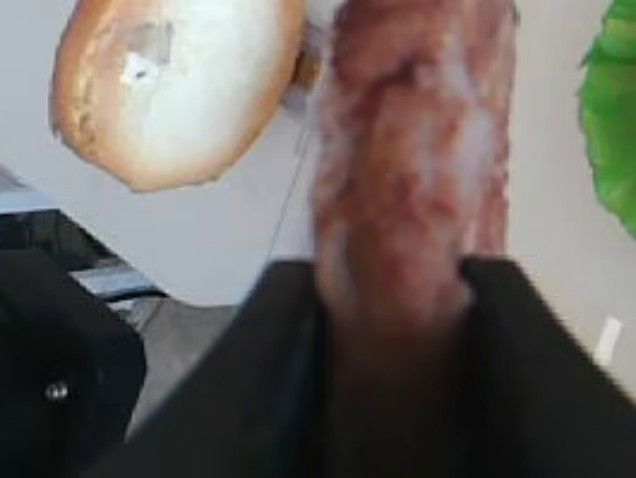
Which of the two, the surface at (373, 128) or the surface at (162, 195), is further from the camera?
The surface at (162, 195).

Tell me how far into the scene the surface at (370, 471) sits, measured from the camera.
Around 111 mm.

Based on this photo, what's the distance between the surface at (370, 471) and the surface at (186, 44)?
Around 290 mm.

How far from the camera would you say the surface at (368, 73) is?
Around 106 mm.

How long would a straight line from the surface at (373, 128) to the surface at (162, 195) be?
Around 396 mm.

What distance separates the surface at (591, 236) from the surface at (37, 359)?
Around 266 mm.

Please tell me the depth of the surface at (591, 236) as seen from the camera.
Around 362 mm.

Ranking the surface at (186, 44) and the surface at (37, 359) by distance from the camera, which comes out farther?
The surface at (37, 359).

